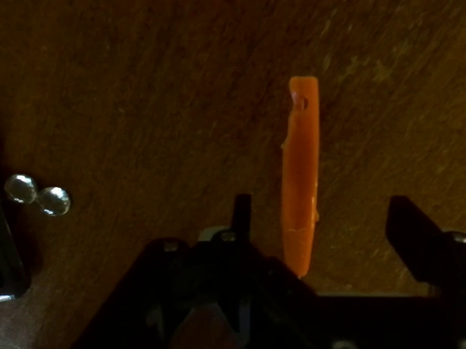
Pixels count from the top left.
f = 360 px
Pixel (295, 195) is 0.043 m above the table.
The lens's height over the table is 0.201 m.
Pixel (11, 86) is 0.000 m above the table.
